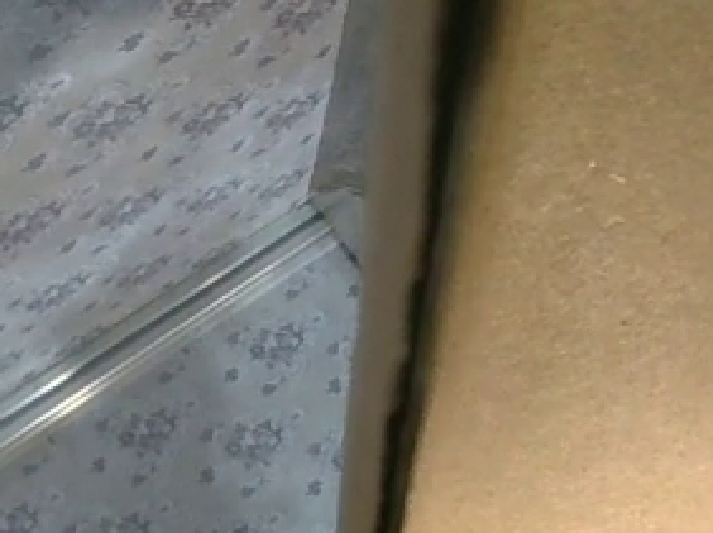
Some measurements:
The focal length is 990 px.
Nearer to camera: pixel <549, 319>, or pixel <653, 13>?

Pixel <653, 13>.

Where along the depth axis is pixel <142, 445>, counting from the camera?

About 31.2 in.

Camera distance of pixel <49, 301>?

About 26.3 in.

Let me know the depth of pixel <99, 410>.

About 31.4 in.

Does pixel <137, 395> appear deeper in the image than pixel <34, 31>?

Yes.

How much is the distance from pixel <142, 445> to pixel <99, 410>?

About 1.8 in.

